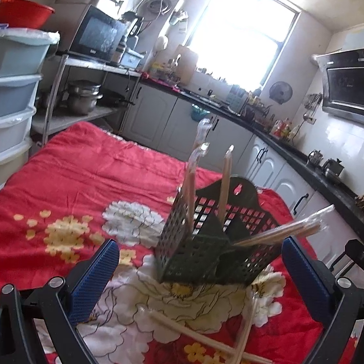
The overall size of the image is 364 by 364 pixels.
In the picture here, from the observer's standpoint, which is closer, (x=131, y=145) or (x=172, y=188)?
(x=172, y=188)

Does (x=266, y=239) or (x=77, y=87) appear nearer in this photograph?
(x=266, y=239)

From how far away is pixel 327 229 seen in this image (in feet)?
2.011

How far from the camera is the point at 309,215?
0.760 meters

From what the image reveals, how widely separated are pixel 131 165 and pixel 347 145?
1618mm

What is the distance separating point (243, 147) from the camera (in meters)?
1.930

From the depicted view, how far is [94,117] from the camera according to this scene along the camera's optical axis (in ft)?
4.139

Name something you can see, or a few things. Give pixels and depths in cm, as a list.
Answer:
- red flowered cloth (68, 188): 33.2 cm
- black counter (327, 188): 67.3 cm
- dark perforated utensil basket (218, 240): 23.1 cm

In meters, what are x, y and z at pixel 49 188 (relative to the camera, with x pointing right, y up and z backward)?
(-0.242, -0.010, -0.304)

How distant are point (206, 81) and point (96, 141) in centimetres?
206.7

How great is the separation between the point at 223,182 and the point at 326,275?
0.208 metres

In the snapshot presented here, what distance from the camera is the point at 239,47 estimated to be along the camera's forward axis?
203.5 cm

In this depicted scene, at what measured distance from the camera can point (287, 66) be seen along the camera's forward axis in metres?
1.963

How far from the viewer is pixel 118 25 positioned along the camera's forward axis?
2.741 ft

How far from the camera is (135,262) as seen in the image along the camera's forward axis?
0.875 ft

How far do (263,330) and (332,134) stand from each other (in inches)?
72.52

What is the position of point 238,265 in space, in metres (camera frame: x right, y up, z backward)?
(0.084, -0.125, -0.271)

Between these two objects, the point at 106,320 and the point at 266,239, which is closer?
the point at 106,320
